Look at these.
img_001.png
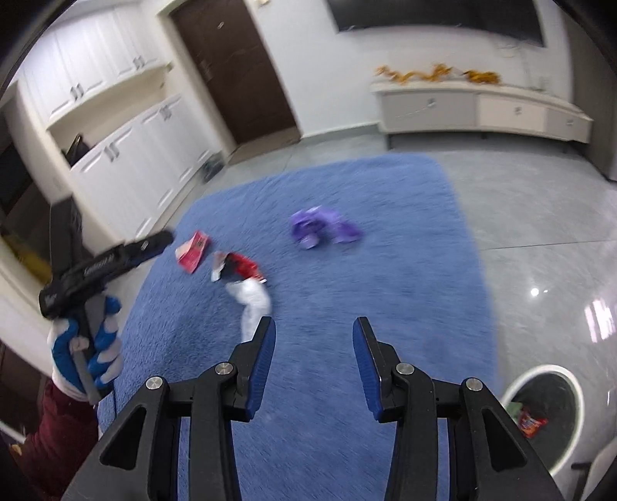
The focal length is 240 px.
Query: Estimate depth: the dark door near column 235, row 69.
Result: 1.70 meters
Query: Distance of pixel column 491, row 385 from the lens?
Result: 0.14 meters
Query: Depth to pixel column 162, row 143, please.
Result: 1.62 meters
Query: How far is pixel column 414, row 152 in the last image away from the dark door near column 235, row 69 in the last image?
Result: 1.93 meters
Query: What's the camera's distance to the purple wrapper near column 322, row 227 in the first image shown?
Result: 0.30 meters
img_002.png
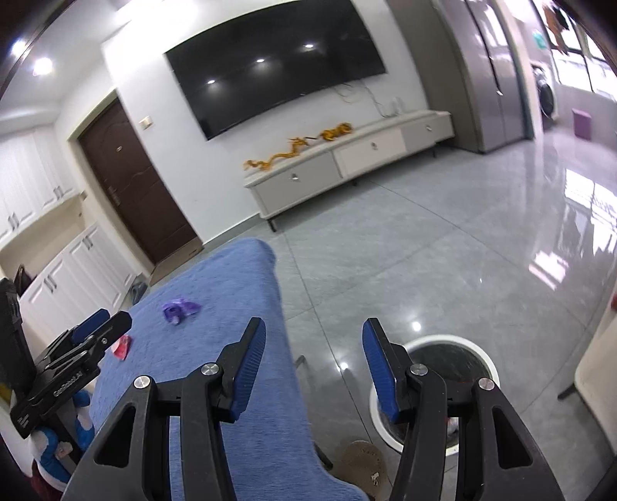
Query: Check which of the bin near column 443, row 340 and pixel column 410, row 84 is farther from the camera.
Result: pixel column 410, row 84
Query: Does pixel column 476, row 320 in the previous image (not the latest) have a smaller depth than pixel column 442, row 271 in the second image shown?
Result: yes
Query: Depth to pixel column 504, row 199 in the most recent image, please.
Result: 1.00 meters
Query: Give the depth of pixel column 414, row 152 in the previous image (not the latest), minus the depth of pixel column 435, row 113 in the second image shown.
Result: -0.31 meters
